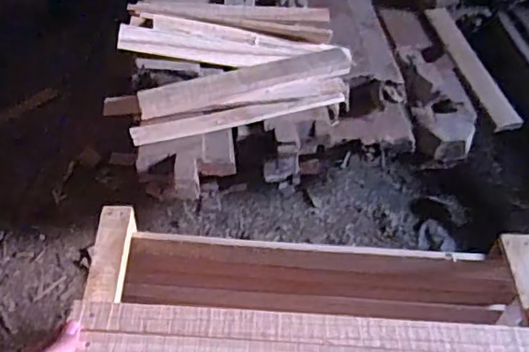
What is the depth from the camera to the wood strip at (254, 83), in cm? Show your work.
Edges: (138, 109), (352, 60)
Physical size parallel to the image plane ~ 30.4 cm
Size in the image = sqrt((352 - 138)**2 + (109 - 60)**2) = 220 px
Focal length ~ 580 px
Depth = focal length * physical size / size in the image = 580 * 30.4 / 220 = 80.1 cm
